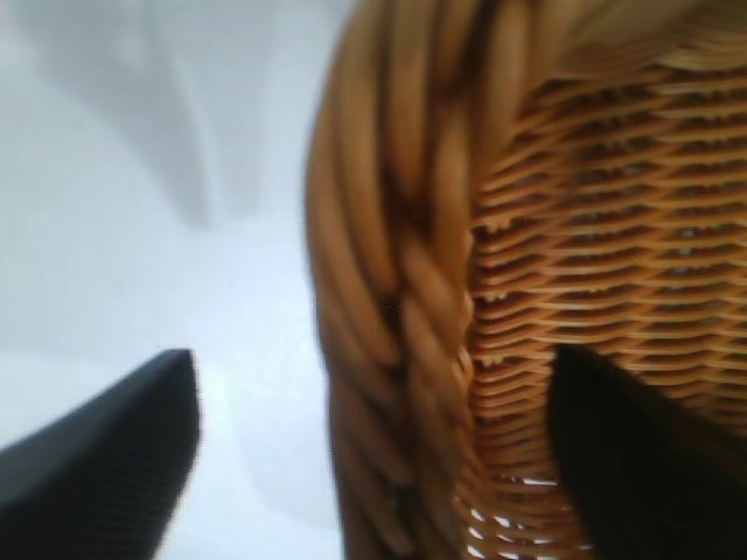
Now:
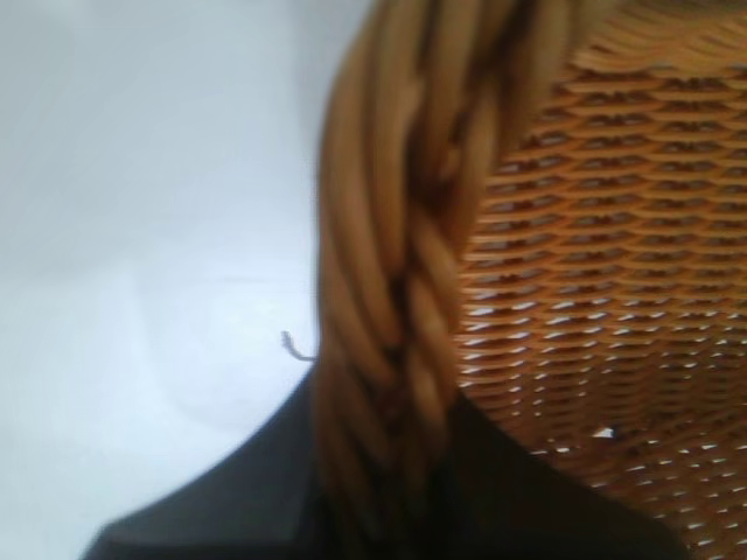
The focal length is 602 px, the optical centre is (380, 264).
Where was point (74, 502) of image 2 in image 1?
out of view
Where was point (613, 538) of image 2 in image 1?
on the gripper
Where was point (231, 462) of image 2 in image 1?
on the gripper
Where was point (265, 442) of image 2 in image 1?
on the gripper
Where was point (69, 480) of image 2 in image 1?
out of view
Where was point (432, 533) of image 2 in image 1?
on the gripper
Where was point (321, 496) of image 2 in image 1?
on the gripper
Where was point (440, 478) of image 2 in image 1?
on the gripper
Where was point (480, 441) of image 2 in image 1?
on the gripper
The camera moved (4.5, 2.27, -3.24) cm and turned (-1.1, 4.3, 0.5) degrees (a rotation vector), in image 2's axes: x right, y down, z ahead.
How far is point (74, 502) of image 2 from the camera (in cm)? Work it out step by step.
Same point in image 1: out of view, so can't triangulate
Depth ≈ 25.4 cm
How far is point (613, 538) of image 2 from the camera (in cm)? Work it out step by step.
Same point in image 1: it moves with the camera, so can't triangulate
Depth ≈ 5.4 cm
